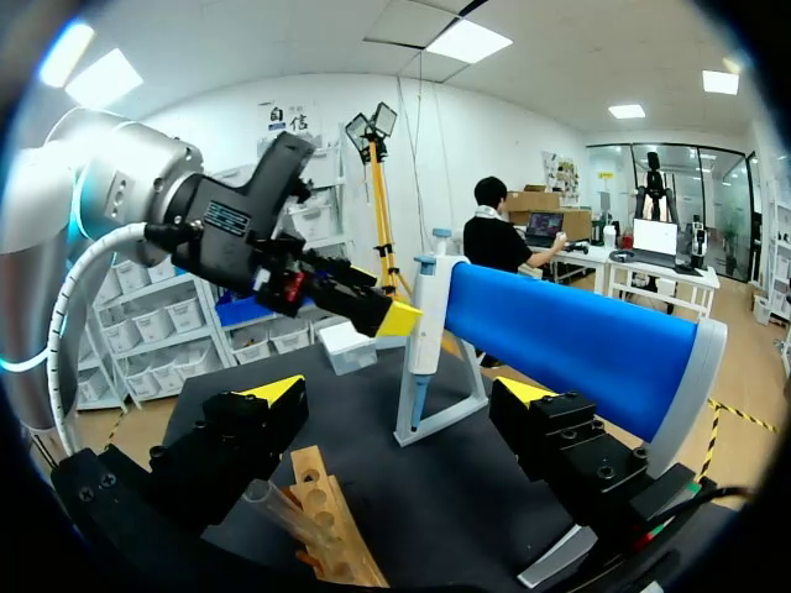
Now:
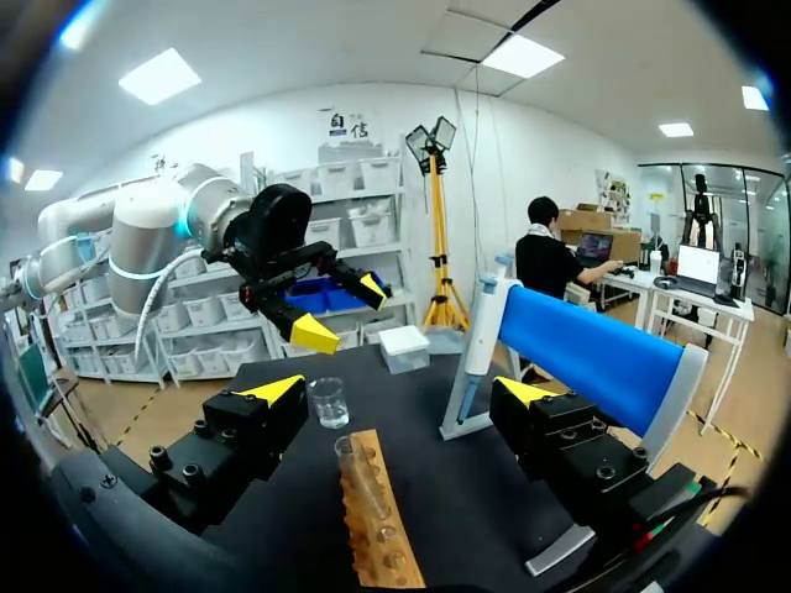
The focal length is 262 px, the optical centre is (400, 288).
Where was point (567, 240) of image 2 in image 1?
[516, 221]
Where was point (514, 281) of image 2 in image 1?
[459, 257]
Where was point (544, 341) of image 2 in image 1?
[504, 328]
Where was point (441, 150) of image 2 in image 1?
[382, 136]
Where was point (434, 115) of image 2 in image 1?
[374, 102]
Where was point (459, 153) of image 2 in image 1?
[401, 141]
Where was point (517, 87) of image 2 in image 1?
[461, 72]
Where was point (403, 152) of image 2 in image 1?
[343, 142]
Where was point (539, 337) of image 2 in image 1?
[497, 324]
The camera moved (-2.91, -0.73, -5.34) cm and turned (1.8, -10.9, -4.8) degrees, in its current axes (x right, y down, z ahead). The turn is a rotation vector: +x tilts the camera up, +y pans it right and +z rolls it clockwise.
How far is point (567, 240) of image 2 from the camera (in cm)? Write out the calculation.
Same point in image 1: (516, 221)
Lens distortion: too large to triangulate
Estimated depth ≈ 266.6 cm
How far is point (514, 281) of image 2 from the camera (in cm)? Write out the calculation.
Same point in image 1: (459, 257)
Lens distortion: too large to triangulate
Estimated depth ≈ 28.7 cm
